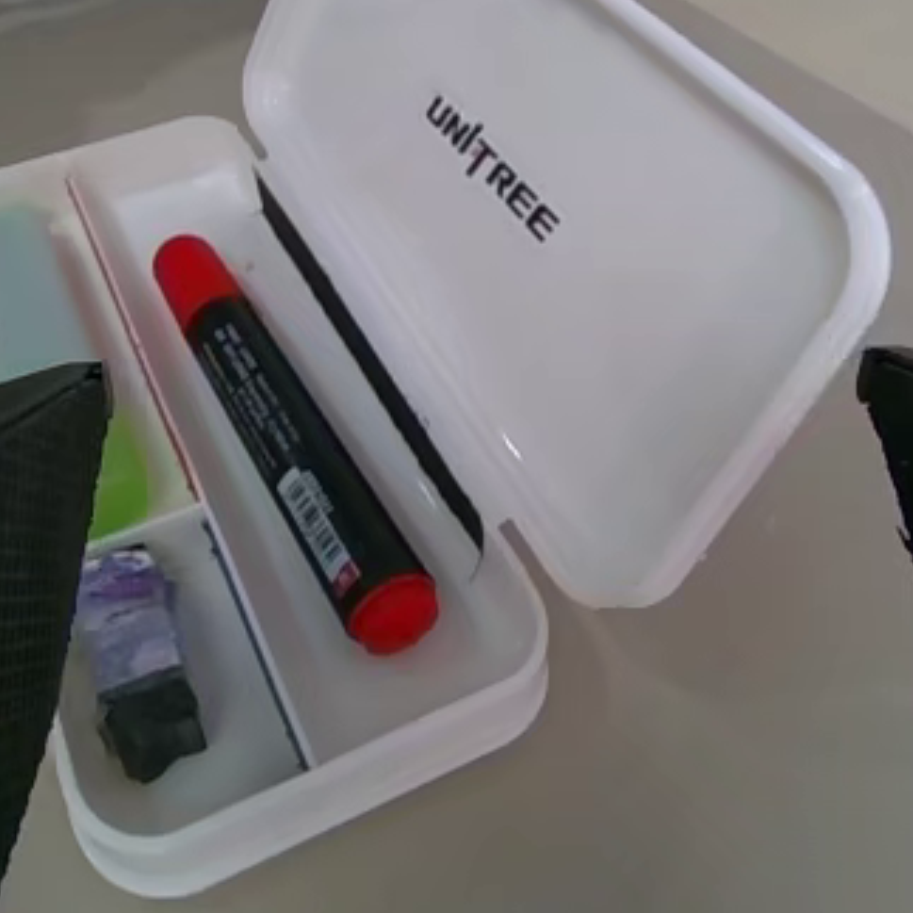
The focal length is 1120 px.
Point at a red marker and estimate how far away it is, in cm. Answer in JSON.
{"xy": [371, 575], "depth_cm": 20.0}
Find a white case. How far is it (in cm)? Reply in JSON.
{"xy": [609, 357], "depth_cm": 19.6}
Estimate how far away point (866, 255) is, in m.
0.154
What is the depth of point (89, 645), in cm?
21.6
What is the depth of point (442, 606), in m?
0.215
